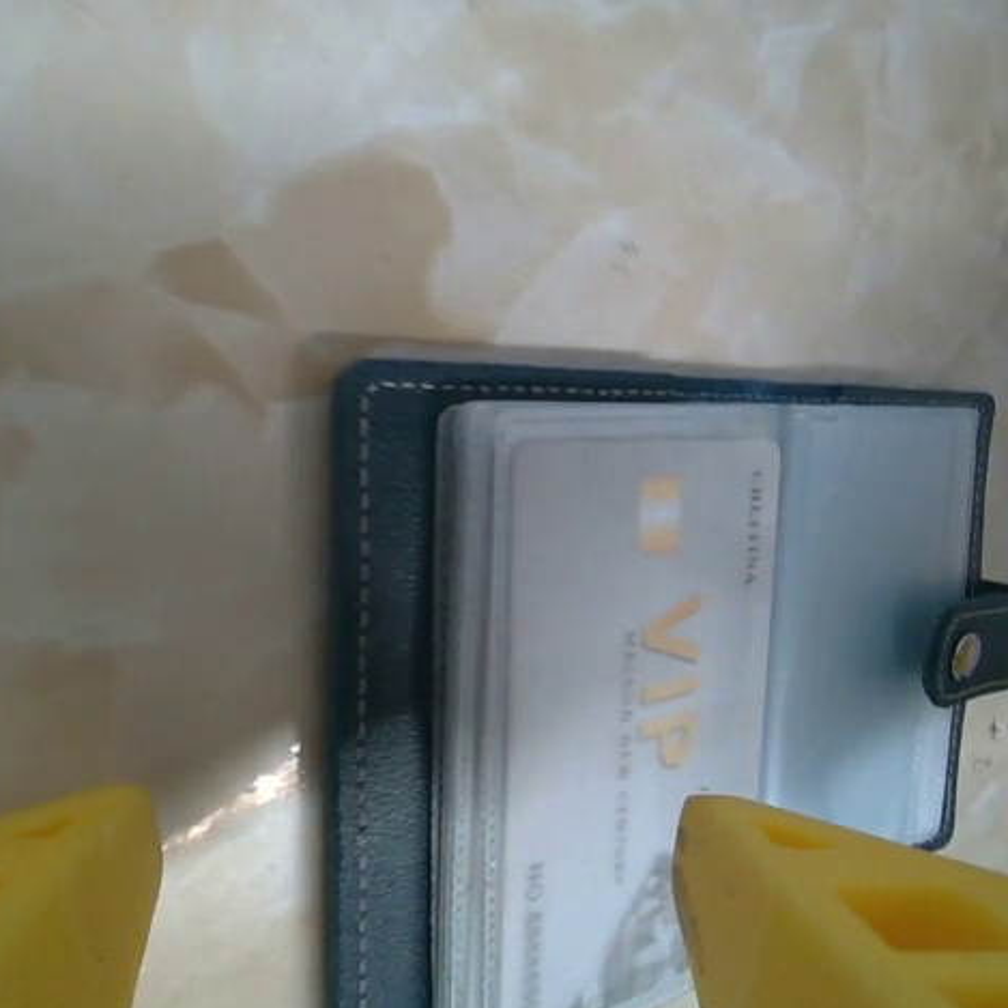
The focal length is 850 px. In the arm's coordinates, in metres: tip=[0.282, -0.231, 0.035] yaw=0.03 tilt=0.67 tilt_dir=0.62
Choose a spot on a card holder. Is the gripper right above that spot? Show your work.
Card holder: pixel (390, 402)
Where the gripper would land: (342, 778)
Offset right in the image ≈ 0.005 m
Offset up in the image ≈ 0.048 m
Image right, in the arm's axes = (cos(yaw), sin(yaw)) = (cos(0.03), sin(0.03)) = (1.000, 0.030)
Image up, in the arm's axes = (-sin(yaw), cos(yaw)) = (-0.030, 1.000)
Move = offset right × image right + offset up × image up = 0.005 × (1.000, 0.030) + 0.048 × (-0.030, 1.000) = (0.004, 0.048) m
Target = tip + move = (0.282, -0.231) + (0.004, 0.048) = (0.286, -0.183) m
Length of the move = √(0.004² + 0.048²) = 0.048 m
Lined up (within 0.02 m)? 0.048 ≥ 0.02, so no
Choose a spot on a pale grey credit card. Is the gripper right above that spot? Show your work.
Pale grey credit card: pixel (637, 564)
Where the gripper would land: (342, 778)
Offset right in the image ≈ 0.043 m
Offset up in the image ≈ 0.026 m
Image right, in the arm's axes = (cos(yaw), sin(yaw)) = (cos(0.03), sin(0.03)) = (1.000, 0.030)
Image up, in the arm's axes = (-sin(yaw), cos(yaw)) = (-0.030, 1.000)
Move = offset right × image right + offset up × image up = 0.043 × (1.000, 0.030) + 0.026 × (-0.030, 1.000) = (0.042, 0.027) m
Target = tip + move = (0.282, -0.231) + (0.042, 0.027) = (0.324, -0.204) m
Length of the move = √(0.042² + 0.027²) = 0.050 m
Lined up (within 0.02 m)? 0.050 ≥ 0.02, so no
